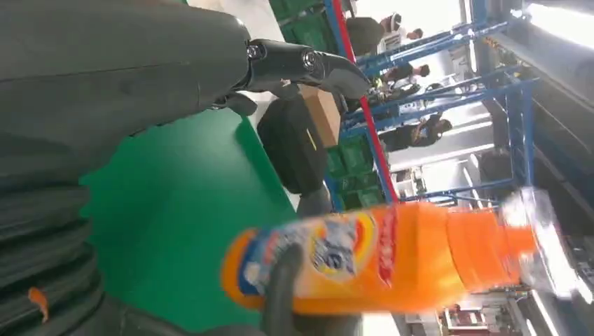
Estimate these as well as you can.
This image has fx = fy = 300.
The spot at pixel (105, 262) — depth? A rough figure will do. Write numbers in words.
Answer:
Three hundred forty millimetres
The spot at pixel (98, 178) — depth? A rough figure will do. Write numbers in words.
Answer:
Three hundred fifty-nine millimetres
The spot at pixel (213, 269) — depth? A rough figure will do. Write numbers in words.
Answer:
Five hundred nine millimetres
Could you tell me how far apart the spot at pixel (105, 262) and the spot at pixel (98, 178) really are? A rough figure will do. Write numbers in words.
Answer:
One hundred millimetres
